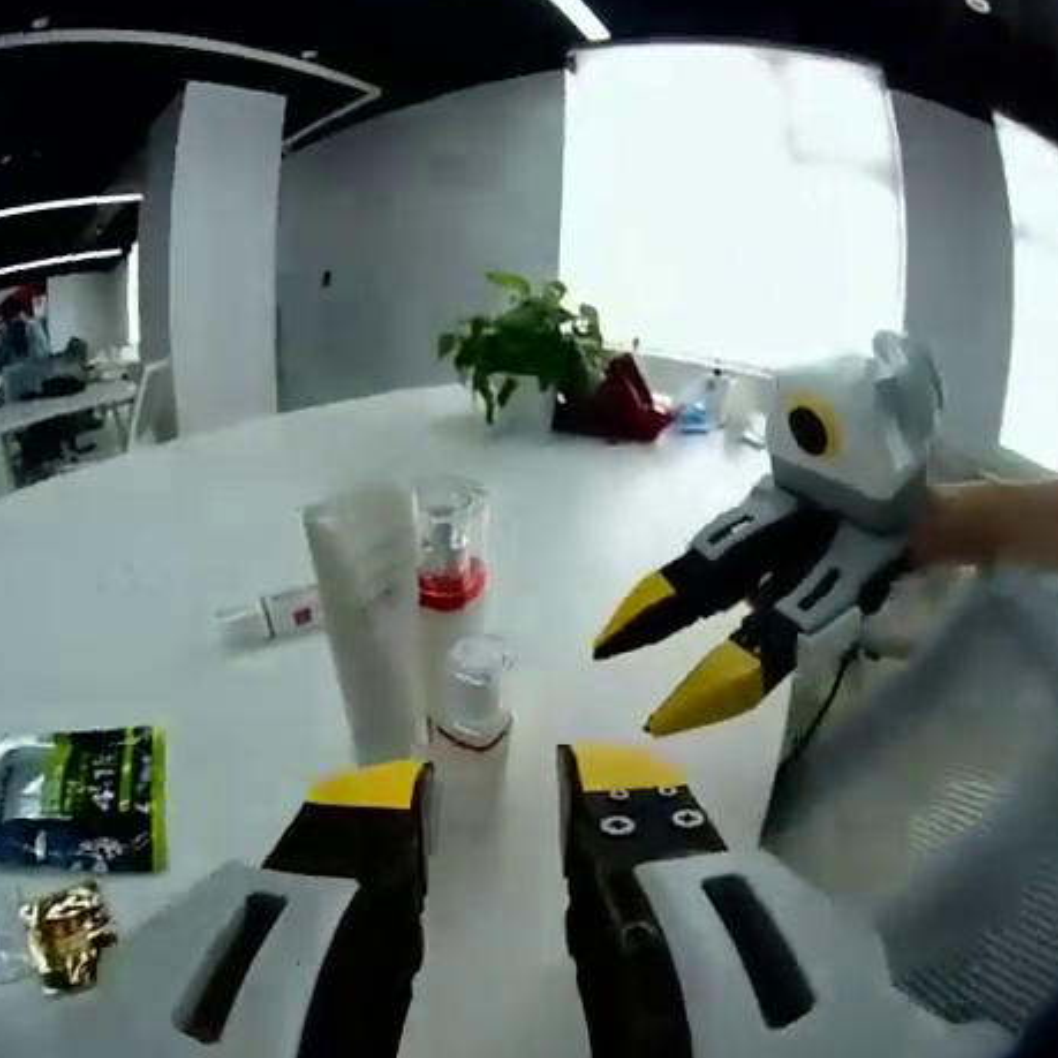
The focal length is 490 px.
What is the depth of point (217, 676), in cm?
32.6
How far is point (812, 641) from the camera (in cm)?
14.8
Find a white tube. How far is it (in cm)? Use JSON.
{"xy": [360, 533], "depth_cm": 17.5}
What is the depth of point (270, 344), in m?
2.76
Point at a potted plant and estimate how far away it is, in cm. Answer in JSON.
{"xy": [545, 344], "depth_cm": 95.2}
